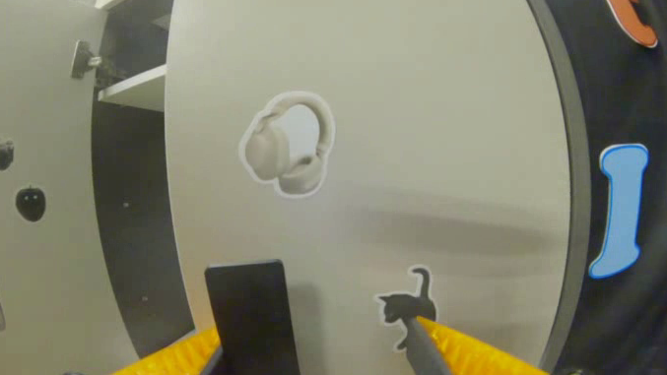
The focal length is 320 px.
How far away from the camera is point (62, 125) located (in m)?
0.265

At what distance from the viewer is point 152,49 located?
418 millimetres

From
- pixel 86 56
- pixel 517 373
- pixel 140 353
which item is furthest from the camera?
pixel 140 353

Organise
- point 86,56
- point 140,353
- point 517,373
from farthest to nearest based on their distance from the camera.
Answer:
point 140,353 → point 86,56 → point 517,373

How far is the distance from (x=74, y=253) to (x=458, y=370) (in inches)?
15.45

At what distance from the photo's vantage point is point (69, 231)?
270 mm

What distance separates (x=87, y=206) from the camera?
0.302 m

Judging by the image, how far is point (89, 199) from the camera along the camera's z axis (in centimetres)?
30.6

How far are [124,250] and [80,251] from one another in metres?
0.085

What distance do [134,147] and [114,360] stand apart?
0.349 metres

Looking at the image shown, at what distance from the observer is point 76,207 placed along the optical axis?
285 millimetres

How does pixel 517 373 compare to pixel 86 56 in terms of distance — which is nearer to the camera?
pixel 517 373

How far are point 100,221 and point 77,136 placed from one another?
0.128 meters

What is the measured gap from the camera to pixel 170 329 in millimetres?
427

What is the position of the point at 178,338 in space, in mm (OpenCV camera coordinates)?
(-264, 292, 441)

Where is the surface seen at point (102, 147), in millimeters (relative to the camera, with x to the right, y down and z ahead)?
(-306, -64, 339)

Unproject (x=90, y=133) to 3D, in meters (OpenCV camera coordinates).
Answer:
(-0.306, -0.081, 0.310)

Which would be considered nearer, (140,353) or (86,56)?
(86,56)

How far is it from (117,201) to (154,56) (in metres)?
0.278

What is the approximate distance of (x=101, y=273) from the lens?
0.308 m

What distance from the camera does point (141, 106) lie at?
40.9 centimetres

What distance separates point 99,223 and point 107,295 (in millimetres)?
106
